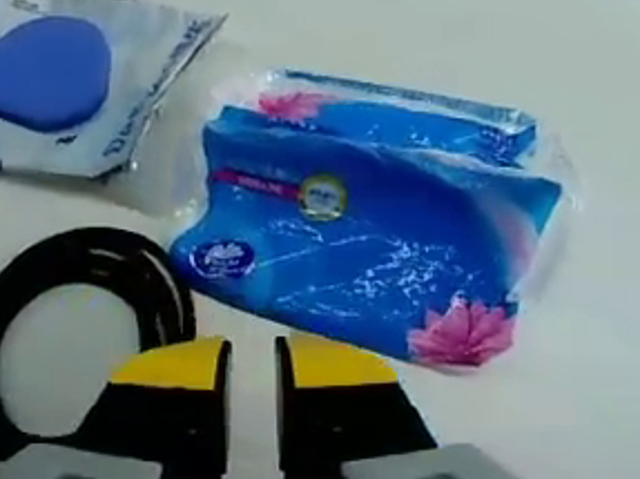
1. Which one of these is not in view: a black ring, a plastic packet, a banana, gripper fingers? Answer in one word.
Banana
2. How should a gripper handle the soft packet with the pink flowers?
Grip it gently so the thin plastic wrapping doesn't tear.
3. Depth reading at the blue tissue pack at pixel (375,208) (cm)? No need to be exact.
17 cm
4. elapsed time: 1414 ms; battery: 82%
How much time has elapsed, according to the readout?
1414 ms
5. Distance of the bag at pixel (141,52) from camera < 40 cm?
yes
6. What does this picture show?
A gripper with black and yellow fingers faces a shiny plastic packet with flower prints on a white surface, with a black ring and another packet nearby.
